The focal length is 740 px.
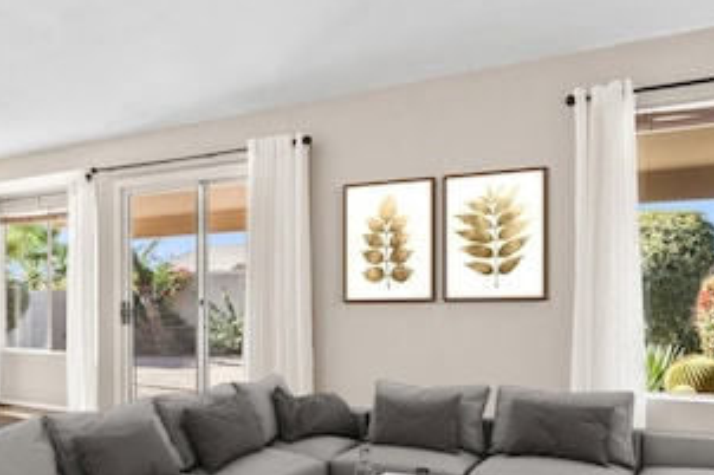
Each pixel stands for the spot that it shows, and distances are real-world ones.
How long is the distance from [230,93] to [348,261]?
1.59 meters

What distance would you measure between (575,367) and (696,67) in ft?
6.25

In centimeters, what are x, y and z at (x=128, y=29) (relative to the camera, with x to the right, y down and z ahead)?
(-151, -135, 482)

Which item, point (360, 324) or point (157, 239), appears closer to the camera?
point (360, 324)

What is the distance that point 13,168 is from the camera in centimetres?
751

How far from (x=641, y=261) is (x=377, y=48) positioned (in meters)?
2.15

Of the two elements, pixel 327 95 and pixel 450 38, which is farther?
pixel 327 95

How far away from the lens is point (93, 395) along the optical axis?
22.3 ft

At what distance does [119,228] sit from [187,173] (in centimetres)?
94

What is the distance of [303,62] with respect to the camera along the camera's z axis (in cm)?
524

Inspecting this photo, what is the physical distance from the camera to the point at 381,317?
18.2ft

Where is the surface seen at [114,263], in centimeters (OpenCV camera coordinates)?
(-234, 25, 687)

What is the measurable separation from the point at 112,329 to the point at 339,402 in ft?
9.94

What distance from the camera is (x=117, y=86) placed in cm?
569

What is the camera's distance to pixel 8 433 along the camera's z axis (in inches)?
116

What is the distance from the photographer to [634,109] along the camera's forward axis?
480 cm

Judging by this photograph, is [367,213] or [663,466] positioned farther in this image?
[367,213]

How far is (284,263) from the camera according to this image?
5.78 meters

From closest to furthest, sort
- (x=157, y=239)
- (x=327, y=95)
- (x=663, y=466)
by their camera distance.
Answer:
1. (x=663, y=466)
2. (x=327, y=95)
3. (x=157, y=239)

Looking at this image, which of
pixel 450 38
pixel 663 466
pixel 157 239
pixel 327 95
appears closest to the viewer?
pixel 663 466

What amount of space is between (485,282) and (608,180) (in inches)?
40.5

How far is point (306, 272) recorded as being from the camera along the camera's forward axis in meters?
5.70

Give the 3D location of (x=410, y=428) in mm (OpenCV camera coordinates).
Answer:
(305, 1155, 4403)
